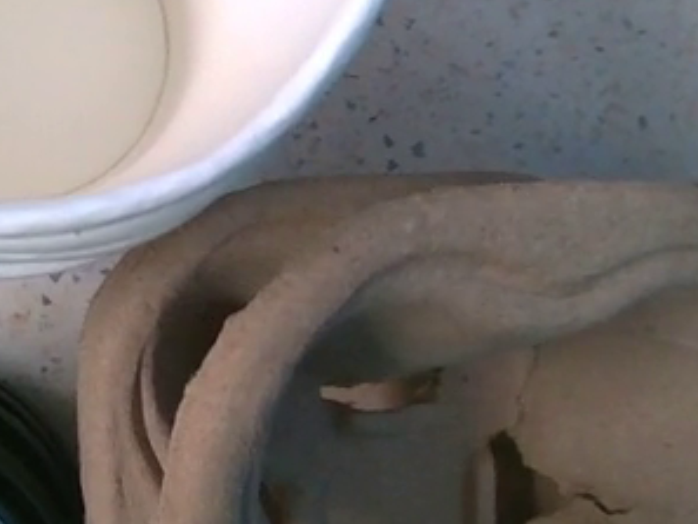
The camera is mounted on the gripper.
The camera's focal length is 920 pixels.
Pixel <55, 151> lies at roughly 0.18 meters from the camera.
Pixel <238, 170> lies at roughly 0.08 meters from the camera.
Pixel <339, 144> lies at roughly 0.26 meters from the camera.
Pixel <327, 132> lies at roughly 0.26 meters from the camera.
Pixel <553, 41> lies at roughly 0.28 meters from the camera.
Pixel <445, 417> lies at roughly 0.18 meters from the camera.
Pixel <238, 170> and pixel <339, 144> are 0.18 meters apart.
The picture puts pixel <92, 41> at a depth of 0.18 meters.
